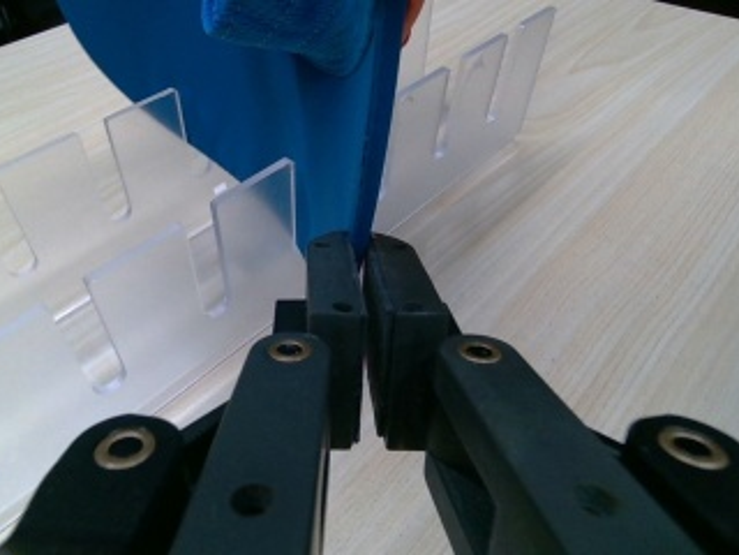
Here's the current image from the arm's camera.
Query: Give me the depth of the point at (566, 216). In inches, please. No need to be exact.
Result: Around 9 inches.
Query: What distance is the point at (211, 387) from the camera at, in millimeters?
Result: Looks like 173 millimeters.
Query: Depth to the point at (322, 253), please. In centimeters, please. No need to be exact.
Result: Approximately 11 centimeters.
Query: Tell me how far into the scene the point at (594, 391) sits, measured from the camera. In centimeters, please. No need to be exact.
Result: Close to 18 centimeters.
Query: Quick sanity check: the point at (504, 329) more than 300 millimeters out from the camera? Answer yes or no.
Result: no
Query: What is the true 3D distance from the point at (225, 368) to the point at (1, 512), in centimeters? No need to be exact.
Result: I'd say 8 centimeters.
